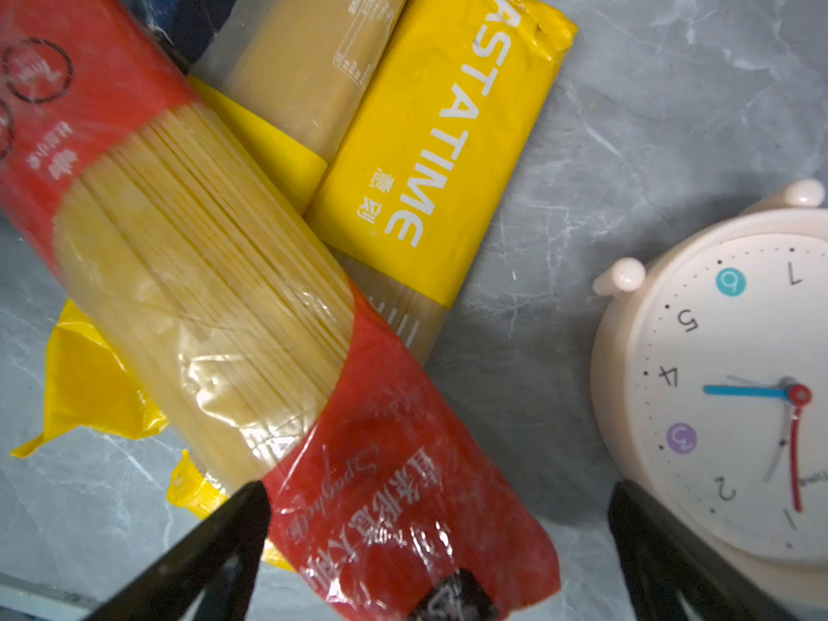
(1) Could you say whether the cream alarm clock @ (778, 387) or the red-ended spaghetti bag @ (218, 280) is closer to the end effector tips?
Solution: the red-ended spaghetti bag
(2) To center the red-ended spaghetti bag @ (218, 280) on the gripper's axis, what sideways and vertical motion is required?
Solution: left by 7.1 cm, up by 4.1 cm
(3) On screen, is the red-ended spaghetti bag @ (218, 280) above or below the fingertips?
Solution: above
